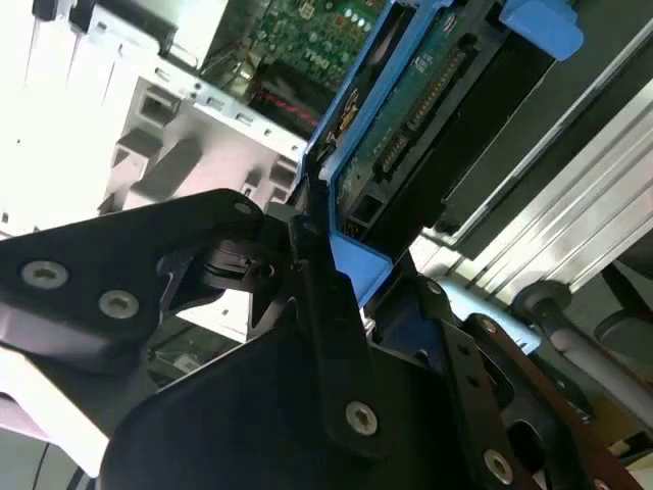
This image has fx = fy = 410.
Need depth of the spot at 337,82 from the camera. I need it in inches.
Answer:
about 16 inches
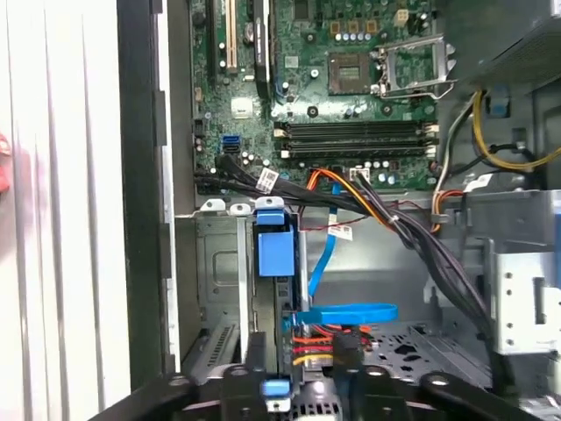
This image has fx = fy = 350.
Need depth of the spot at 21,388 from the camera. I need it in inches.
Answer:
about 15 inches
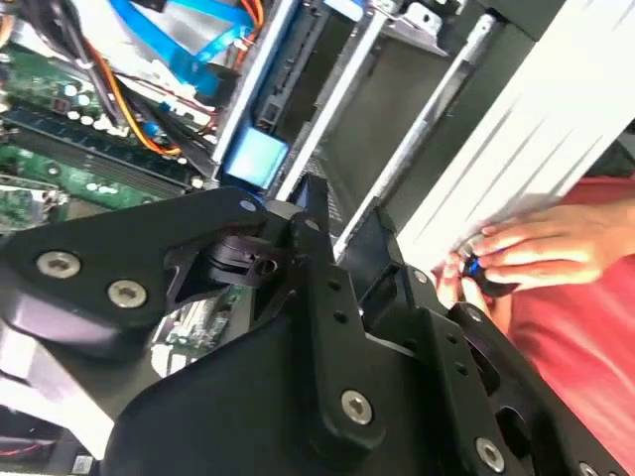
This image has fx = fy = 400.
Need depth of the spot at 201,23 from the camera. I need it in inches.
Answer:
about 12 inches
